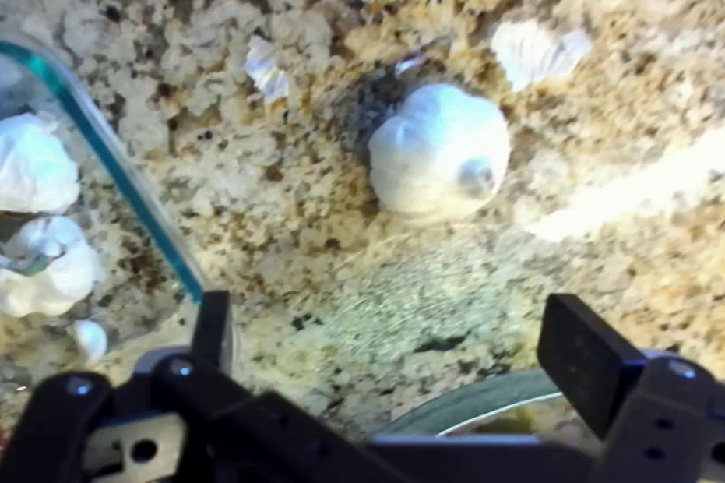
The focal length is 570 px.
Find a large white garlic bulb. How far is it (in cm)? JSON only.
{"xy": [439, 146], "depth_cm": 23.2}
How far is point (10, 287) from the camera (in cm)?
24.3
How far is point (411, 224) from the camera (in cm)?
28.6
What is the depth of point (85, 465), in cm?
9.1
